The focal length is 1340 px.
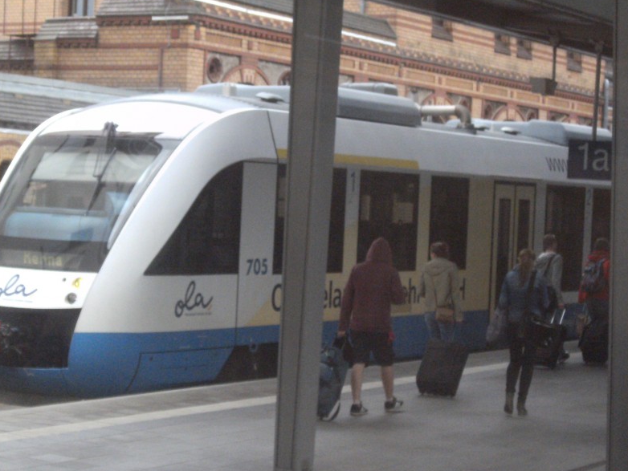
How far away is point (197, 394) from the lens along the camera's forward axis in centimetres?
1226

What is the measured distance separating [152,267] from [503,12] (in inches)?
171

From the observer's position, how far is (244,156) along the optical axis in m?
13.4

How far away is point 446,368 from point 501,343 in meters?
1.57

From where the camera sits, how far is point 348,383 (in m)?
12.9

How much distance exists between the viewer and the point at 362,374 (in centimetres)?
1157

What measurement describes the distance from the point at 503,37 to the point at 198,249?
3.95m

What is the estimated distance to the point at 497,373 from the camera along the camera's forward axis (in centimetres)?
1368

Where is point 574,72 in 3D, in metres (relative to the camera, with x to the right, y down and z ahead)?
(1.99, -1.25, 10.29)

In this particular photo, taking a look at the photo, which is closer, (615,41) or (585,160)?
(615,41)

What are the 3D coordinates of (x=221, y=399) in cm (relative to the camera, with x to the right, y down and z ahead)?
(-84, 148, 1208)

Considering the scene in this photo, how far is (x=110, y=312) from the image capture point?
40.3 feet

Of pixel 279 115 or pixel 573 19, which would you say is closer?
pixel 573 19

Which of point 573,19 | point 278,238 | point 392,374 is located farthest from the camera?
point 278,238

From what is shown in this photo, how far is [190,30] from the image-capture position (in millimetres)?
26474

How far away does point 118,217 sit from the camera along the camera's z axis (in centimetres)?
1255

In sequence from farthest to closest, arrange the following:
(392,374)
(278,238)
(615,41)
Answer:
(278,238) > (392,374) > (615,41)

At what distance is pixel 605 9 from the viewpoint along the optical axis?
814 centimetres

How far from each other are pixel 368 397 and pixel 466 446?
6.26ft

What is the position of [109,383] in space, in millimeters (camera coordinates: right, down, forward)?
(-1900, 1374, 12385)

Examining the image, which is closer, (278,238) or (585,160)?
(585,160)

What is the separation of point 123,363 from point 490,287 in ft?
12.2

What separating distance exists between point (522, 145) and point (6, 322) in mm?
6301
